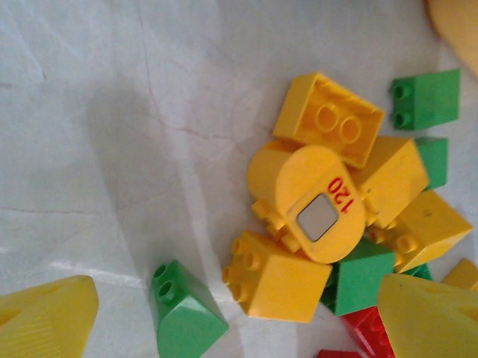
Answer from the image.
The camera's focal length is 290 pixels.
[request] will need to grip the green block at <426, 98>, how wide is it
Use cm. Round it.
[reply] About 4 centimetres.
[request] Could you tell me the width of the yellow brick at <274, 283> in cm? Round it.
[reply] About 3 centimetres.
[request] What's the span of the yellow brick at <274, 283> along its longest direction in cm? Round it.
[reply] About 5 centimetres.
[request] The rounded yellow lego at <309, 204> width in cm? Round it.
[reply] About 4 centimetres.
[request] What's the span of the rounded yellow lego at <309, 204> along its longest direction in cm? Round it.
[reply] About 7 centimetres.
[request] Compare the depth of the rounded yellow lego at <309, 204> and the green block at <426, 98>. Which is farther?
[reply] The green block.
